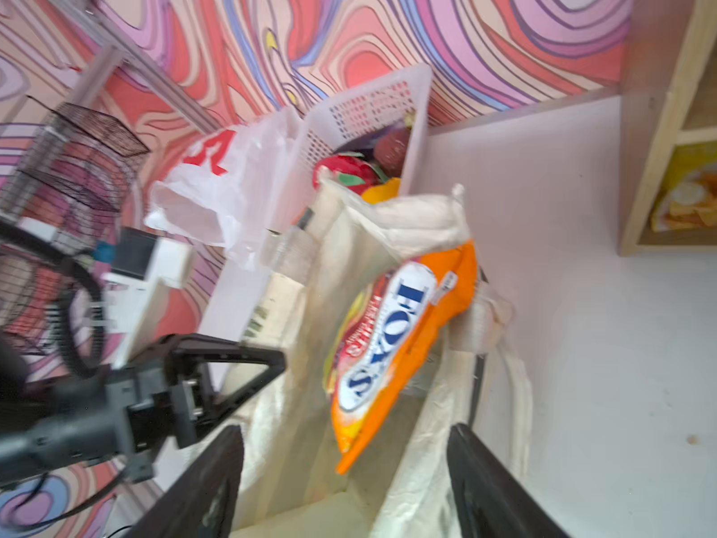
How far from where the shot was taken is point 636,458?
280 mm

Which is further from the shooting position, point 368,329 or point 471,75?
point 471,75

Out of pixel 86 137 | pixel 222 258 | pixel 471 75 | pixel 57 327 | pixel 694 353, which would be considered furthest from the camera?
pixel 222 258

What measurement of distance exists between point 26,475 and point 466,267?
296 millimetres

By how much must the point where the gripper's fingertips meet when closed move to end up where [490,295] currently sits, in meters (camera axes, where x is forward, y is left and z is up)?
(0.072, -0.077, 0.037)

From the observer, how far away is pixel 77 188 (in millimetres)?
548

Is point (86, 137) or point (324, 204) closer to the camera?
point (324, 204)

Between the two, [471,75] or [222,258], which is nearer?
[471,75]

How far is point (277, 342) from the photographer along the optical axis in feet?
0.803

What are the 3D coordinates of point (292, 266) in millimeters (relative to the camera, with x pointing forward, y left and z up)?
(248, 56, 2)

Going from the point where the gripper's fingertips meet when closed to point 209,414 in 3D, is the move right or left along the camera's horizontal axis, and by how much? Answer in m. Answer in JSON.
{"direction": "left", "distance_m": 0.104}

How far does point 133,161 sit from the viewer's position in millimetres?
632

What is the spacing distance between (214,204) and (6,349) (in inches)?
17.25

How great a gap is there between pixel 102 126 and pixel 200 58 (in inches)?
9.25

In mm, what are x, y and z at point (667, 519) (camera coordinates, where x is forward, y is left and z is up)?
(259, -252, -191)

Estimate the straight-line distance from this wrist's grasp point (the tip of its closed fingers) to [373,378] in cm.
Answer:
8.4

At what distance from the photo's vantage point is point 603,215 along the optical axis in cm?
36.6

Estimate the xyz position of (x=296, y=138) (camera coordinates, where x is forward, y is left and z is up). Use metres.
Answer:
(0.589, 0.124, 0.241)

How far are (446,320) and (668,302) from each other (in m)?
0.287

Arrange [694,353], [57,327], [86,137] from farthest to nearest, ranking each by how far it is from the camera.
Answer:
[86,137] → [694,353] → [57,327]

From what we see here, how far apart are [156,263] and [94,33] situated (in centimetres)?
66.5

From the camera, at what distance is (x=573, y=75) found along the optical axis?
44.7 centimetres

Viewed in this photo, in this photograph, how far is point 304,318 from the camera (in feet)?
0.846

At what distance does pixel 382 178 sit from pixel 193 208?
1.382 feet

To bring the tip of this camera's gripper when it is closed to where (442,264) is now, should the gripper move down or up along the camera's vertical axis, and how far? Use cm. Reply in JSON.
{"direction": "up", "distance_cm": 5.3}

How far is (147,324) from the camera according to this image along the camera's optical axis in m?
0.209

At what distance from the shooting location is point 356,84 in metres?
0.560
